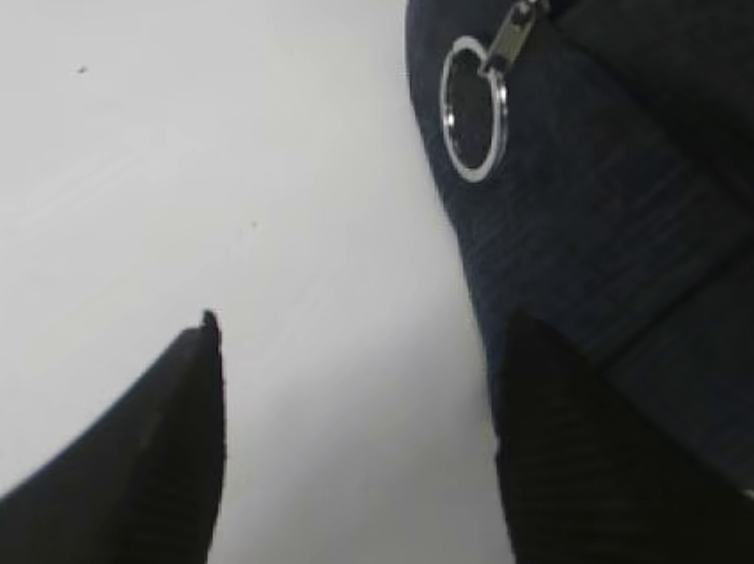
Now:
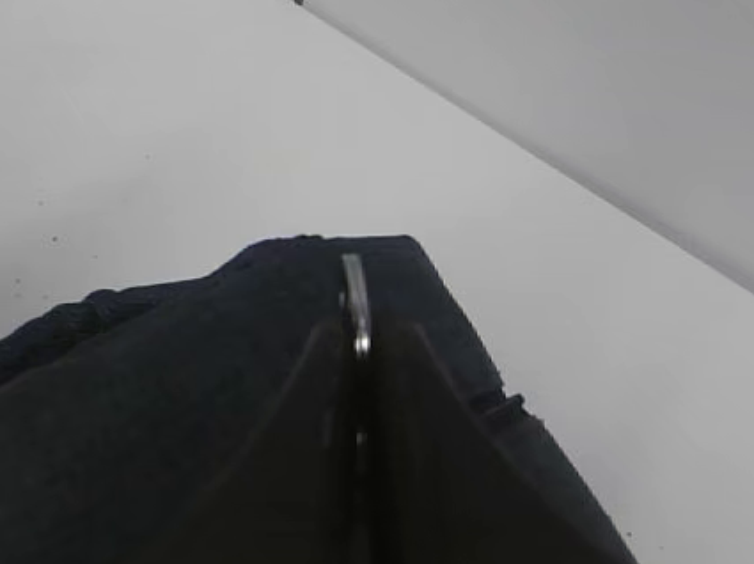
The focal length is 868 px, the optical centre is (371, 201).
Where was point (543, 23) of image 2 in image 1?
out of view
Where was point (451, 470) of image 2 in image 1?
on the gripper
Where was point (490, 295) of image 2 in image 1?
out of view
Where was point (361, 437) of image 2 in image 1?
on the gripper
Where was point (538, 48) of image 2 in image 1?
out of view
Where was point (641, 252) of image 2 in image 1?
out of view
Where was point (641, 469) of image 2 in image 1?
out of view
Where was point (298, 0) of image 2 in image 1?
out of view
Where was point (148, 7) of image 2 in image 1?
out of view
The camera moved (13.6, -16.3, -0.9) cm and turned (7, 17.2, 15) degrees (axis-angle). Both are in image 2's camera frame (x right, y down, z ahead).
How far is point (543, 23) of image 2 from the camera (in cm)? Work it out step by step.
In image 1: out of view, so can't triangulate
Depth by eye ≈ 44.4 cm
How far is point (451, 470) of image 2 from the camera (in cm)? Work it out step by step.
In image 1: it moves with the camera, so can't triangulate
Depth by eye ≈ 8.2 cm
